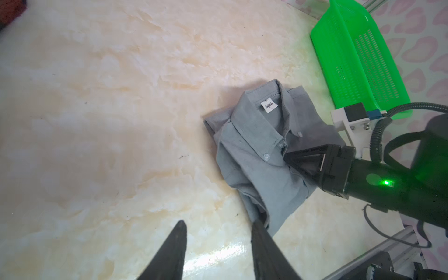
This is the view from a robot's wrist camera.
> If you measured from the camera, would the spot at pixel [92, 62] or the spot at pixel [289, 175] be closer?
the spot at pixel [92, 62]
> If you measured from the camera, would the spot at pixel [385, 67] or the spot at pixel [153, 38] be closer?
the spot at pixel [153, 38]
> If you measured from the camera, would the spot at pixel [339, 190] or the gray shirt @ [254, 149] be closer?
the spot at pixel [339, 190]
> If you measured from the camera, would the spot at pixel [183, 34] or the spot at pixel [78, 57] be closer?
the spot at pixel [78, 57]
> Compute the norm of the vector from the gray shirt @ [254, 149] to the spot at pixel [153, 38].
approx. 25.9 centimeters
